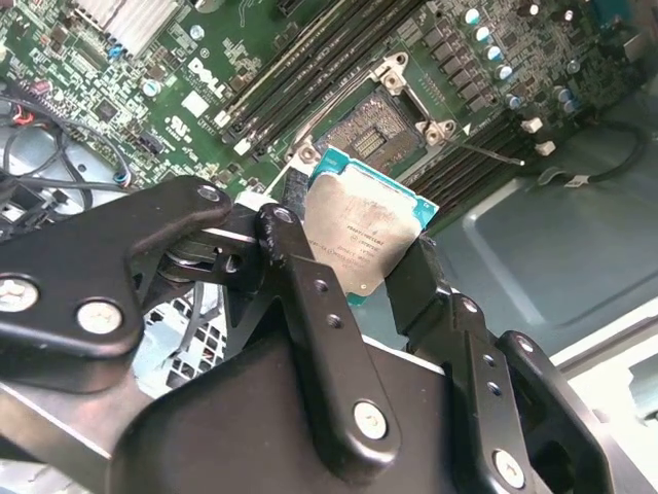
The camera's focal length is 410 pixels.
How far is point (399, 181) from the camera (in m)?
0.295
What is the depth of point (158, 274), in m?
0.098
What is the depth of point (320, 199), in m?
0.135
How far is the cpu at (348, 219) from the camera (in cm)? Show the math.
Physical span ≈ 4.2 cm
Edges: (308, 188), (400, 259)
Span in the image = √((400 − 308)² + (259 − 188)²) = 116 px
Depth = focal length × physical span / span in the image = 410 × 4.2 / 116 = 14.8 cm
